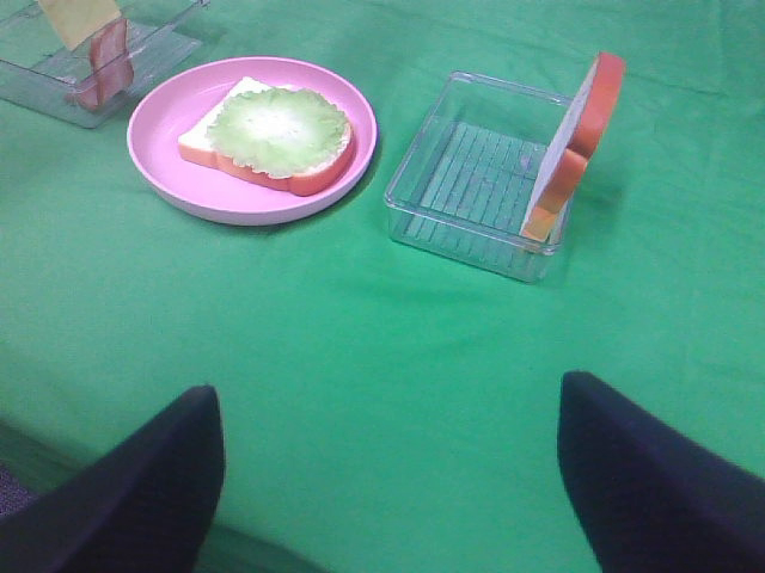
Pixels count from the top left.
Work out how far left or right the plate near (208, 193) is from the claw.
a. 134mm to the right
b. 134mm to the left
b
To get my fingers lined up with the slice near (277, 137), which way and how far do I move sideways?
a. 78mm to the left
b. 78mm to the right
a
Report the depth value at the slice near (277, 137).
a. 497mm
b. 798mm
a
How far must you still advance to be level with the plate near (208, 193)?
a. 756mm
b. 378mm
b
